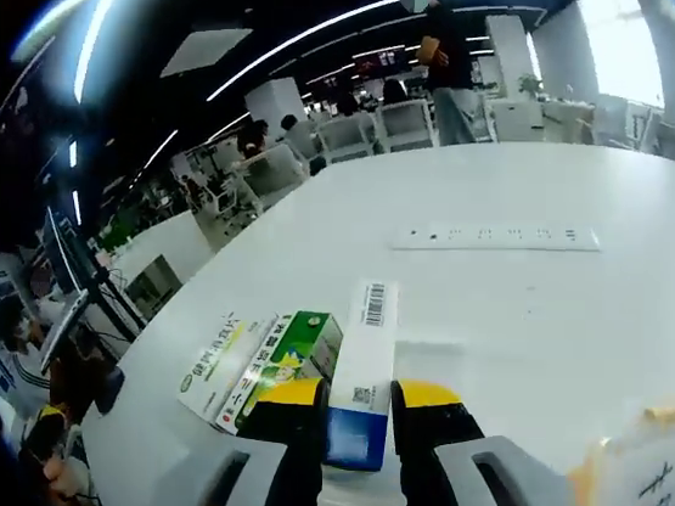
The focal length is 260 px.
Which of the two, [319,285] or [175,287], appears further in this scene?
[175,287]

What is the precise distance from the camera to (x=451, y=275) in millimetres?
269

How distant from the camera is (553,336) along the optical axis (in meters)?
0.155

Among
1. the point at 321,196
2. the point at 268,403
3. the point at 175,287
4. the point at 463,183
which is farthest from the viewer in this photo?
the point at 175,287

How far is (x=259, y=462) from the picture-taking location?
0.161 ft

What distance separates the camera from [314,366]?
7.10 inches

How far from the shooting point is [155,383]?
276 millimetres

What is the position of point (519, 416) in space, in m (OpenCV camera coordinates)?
(0.127, 0.115, 0.120)

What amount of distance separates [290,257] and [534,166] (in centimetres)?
56.8

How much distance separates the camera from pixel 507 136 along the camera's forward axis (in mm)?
2364

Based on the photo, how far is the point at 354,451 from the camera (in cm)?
8.1

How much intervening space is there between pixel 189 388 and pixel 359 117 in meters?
2.550

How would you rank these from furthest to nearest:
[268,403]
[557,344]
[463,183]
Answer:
[463,183] > [557,344] > [268,403]

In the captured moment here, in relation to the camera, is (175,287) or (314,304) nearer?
(314,304)

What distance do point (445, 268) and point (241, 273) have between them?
0.357m

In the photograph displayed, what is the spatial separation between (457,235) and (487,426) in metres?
0.256

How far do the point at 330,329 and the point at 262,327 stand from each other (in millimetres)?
63

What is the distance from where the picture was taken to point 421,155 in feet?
2.413

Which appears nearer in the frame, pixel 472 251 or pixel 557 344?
pixel 557 344

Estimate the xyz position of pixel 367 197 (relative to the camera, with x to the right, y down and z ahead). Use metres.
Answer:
(0.066, -0.123, 0.559)

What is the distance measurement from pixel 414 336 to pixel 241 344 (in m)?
0.156

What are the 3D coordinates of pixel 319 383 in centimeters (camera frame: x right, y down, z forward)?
(-0.9, 5.5, 9.9)

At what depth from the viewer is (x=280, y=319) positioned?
220mm
